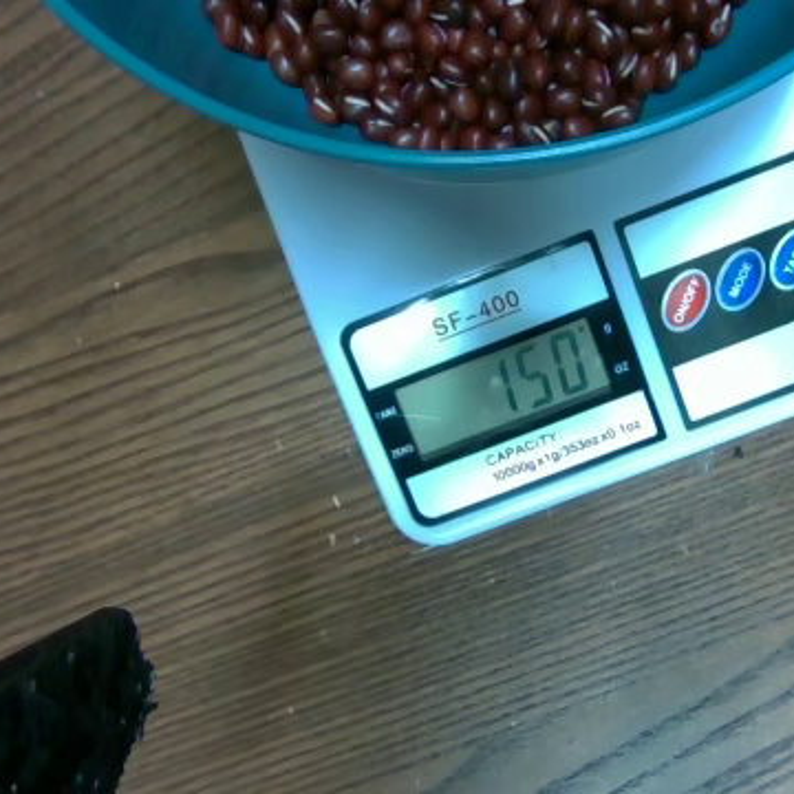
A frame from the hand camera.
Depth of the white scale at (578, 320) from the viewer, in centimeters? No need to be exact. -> 18 cm
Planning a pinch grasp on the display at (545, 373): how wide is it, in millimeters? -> 18 mm
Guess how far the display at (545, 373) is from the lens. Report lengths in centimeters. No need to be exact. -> 18 cm
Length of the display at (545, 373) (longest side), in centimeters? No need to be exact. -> 5 cm
